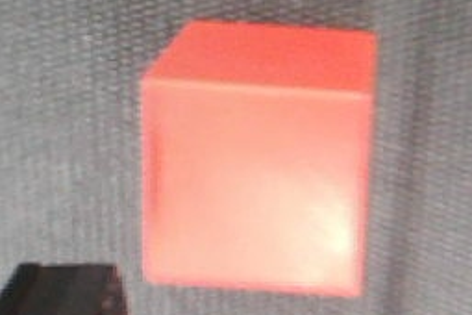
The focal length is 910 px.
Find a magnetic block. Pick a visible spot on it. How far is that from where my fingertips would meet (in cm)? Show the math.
Where the fingertips would meet: pixel (353, 302), depth ~ 12.0 cm
Magnetic block: pixel (256, 112), depth ~ 12.8 cm
Forward = object depth - fingertip depth = 12.8 - 12.0 = 0.8 cm
Right of the fingertips ~ -1.4 cm
Down from the fingertips ~ -2.5 cm
Straight-line distance = sqrt(forward**2 + right**2 + down**2) = sqrt(0.8**2 + (-1.4)**2 + (-2.5)**2) = 3.0 cm
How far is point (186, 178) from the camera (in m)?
0.131
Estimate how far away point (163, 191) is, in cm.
13.2
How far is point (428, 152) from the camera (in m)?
0.162
